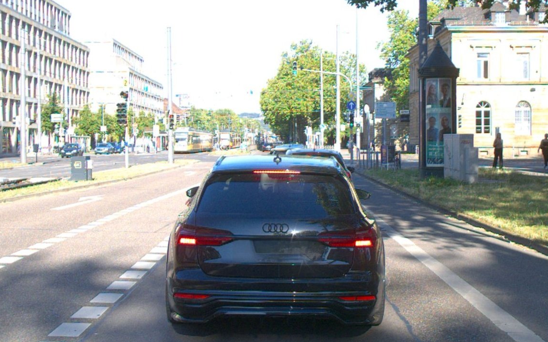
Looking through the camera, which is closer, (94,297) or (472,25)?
(94,297)

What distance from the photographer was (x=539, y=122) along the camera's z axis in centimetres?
6435

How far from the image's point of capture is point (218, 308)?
5895 millimetres

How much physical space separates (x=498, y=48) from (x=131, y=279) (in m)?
60.1

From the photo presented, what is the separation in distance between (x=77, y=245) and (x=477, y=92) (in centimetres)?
5675

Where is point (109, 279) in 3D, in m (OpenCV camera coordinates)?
(-1.89, 1.20, 8.99)

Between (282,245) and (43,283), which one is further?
(43,283)

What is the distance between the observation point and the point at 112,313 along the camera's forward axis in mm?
7237

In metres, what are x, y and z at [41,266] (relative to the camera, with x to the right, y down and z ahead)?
(-2.88, 1.12, 9.72)

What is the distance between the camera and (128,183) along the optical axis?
28721 mm

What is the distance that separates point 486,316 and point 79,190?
1895 cm

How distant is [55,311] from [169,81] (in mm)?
44519

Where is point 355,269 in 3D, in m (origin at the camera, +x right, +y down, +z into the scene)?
(0.63, 0.72, 5.94)

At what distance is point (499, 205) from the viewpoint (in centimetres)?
1754

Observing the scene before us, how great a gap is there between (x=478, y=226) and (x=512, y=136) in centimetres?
5179

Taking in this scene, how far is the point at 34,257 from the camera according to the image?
10.3m

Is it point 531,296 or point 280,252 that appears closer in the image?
point 280,252

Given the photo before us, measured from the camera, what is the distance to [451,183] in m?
25.6

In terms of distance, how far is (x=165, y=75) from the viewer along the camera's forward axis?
51.2 meters

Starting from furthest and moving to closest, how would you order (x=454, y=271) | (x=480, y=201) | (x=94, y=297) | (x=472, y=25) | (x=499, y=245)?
(x=472, y=25), (x=480, y=201), (x=499, y=245), (x=454, y=271), (x=94, y=297)

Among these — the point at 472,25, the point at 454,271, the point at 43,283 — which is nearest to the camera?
the point at 43,283

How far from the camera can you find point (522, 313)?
23.6ft

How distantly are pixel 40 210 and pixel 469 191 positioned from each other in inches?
461
